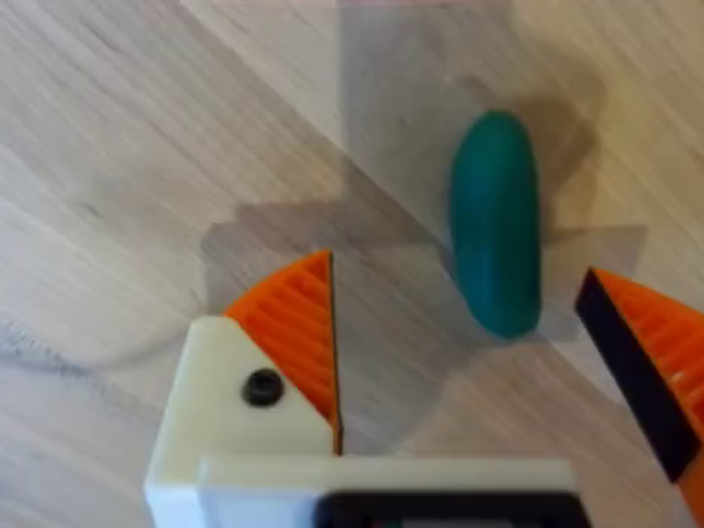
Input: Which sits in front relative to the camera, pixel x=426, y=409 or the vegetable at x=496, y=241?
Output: vegetable at x=496, y=241
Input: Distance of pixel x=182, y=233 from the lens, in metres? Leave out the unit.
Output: 0.200
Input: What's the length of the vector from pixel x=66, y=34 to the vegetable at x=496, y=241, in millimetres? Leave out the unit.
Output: 156
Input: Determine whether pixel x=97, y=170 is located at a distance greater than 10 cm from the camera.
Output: yep
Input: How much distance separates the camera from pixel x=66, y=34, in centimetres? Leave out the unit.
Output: 16.8
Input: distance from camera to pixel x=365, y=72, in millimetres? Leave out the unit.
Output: 185
